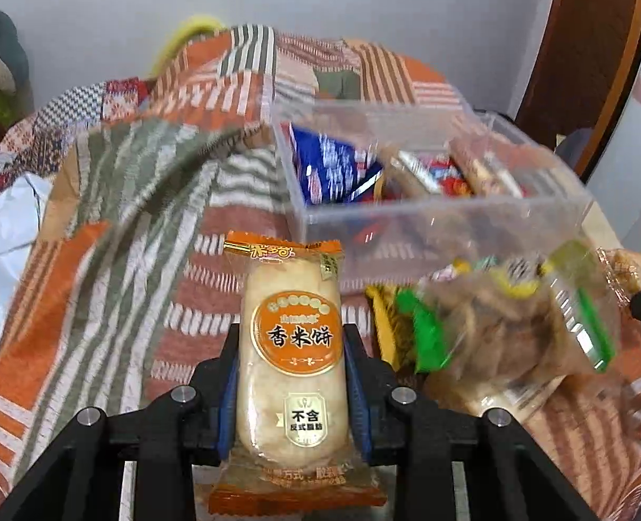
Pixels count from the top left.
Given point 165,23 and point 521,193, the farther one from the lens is point 165,23.
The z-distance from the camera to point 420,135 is 29.4 cm.
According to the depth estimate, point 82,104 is 62.9 cm from the camera.
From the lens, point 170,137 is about 26.0 cm away.
